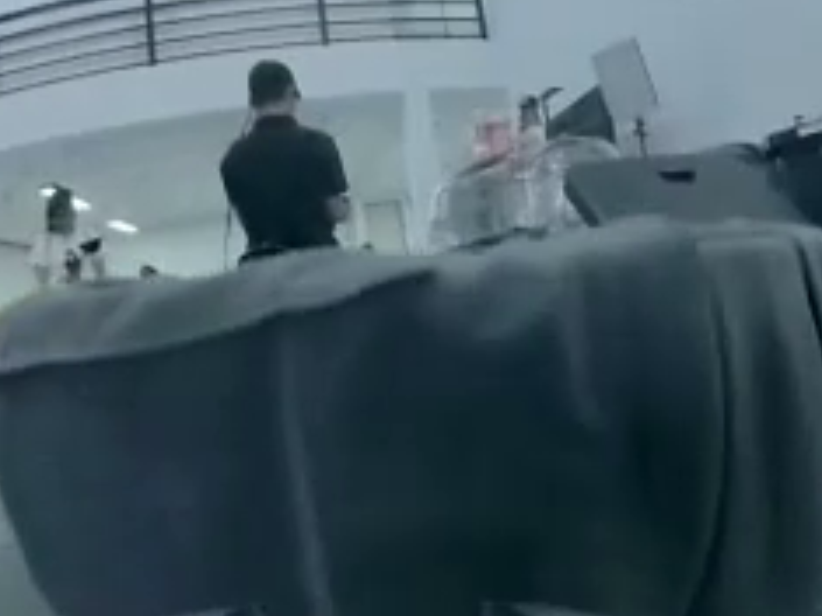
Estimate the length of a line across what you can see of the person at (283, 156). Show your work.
Physical span ≈ 41.1 cm
Edge pixels: (223, 173), (335, 143)
Span in the image = √((335 - 223)² + (173 - 143)²) = 116 px
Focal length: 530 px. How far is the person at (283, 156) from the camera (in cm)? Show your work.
Depth = focal length × physical span / span in the image = 530 × 41.1 / 116 = 187.8 cm
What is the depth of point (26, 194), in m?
5.236
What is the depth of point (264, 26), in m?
4.164
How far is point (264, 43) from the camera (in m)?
4.189
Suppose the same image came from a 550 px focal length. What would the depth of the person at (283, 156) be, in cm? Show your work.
Depth = focal length × physical span / span in the image = 550 × 41.1 / 116 = 194.9 cm
